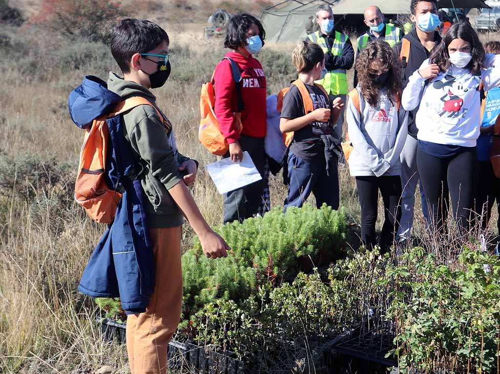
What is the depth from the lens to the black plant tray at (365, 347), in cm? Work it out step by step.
Edges: (333, 347), (396, 363)
True span across the view ~ 39.8 cm
Span in pixels = sqrt((396 - 333)**2 + (363 - 347)**2) = 65 px
Focal length ~ 610 px
Depth = focal length * true span / span in pixels = 610 * 39.8 / 65 = 373.5 cm
